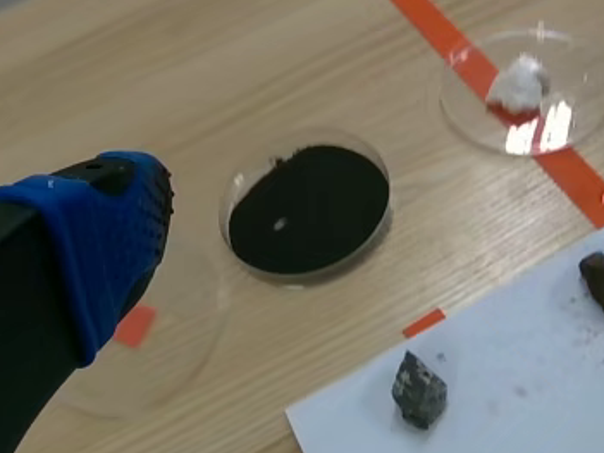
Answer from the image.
I want to know how far the surface at [560, 336] is from the camera.
Answer:
282 mm.
I want to know how far the surface at [43, 397] is from the camera.
Answer:
94 mm.
I want to know how far the surface at [565, 448] is from the camera.
Answer:
259 mm.
I want to know how far the surface at [523, 202] is from the camera.
Answer:
321 mm.
I want to know how far the surface at [498, 307] is from the camera.
Answer:
296 mm.
